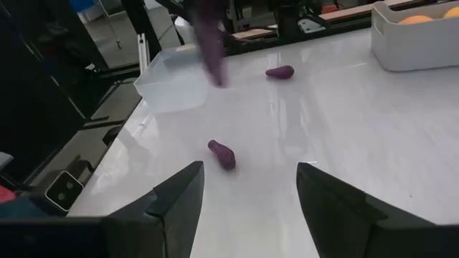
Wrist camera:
**Test item: indicate whether the small eggplant at (224, 153) is located left or right of the gripper. Tell me briefly.**
Left for the small eggplant at (224, 153).

